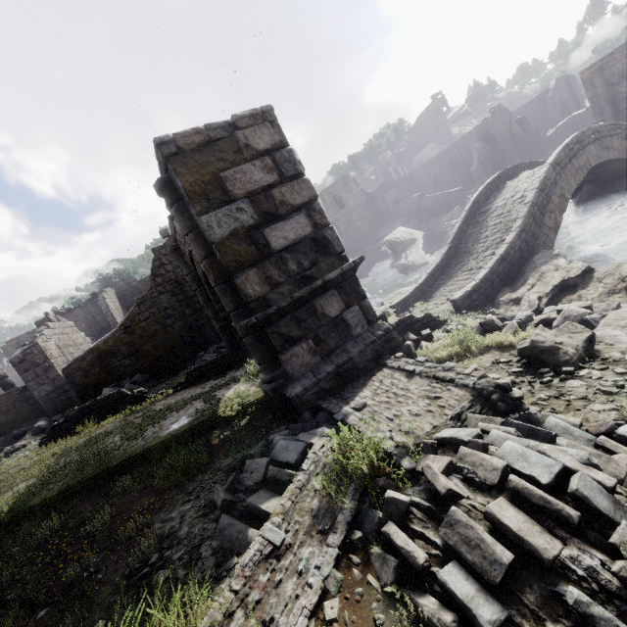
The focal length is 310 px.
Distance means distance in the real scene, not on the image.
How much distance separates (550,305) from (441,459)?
27.3 ft

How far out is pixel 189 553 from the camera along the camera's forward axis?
4.03 meters

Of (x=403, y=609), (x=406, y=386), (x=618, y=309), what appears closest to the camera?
(x=403, y=609)

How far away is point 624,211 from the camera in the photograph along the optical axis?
16.0 meters

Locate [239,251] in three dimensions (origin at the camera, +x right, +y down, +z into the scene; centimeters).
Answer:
(-148, -124, 626)

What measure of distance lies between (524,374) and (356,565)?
163 inches

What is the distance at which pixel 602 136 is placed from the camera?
47.2 feet

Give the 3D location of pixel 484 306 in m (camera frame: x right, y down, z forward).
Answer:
(6.06, -0.26, 11.12)

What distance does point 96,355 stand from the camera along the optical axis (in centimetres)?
1527

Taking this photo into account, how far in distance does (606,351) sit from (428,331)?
3.66 metres

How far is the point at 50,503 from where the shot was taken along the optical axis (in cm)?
639

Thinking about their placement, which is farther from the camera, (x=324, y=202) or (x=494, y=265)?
(x=324, y=202)

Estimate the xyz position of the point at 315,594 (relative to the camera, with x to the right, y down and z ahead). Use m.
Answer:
(0.02, 2.67, 2.98)

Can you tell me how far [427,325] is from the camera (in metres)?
9.20

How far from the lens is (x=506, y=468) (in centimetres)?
313

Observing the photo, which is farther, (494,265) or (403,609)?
(494,265)

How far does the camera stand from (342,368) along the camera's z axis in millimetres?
6848

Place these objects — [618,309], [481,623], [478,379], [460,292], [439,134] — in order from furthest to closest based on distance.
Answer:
1. [439,134]
2. [460,292]
3. [618,309]
4. [478,379]
5. [481,623]

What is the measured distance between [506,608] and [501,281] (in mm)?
11559

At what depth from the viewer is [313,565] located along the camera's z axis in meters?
3.25

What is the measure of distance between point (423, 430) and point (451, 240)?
13.9 m

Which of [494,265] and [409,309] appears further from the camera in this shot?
[409,309]

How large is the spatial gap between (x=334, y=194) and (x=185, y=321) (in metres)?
41.5
